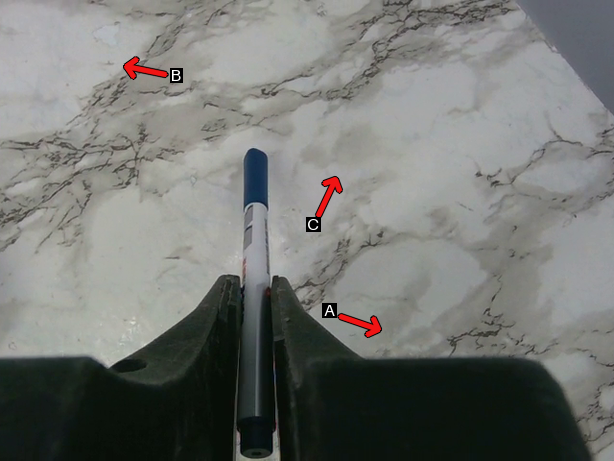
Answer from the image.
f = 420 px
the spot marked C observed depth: 22.7 centimetres
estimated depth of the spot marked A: 21.6 centimetres
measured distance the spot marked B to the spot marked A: 19.8 centimetres
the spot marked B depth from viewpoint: 22.7 centimetres
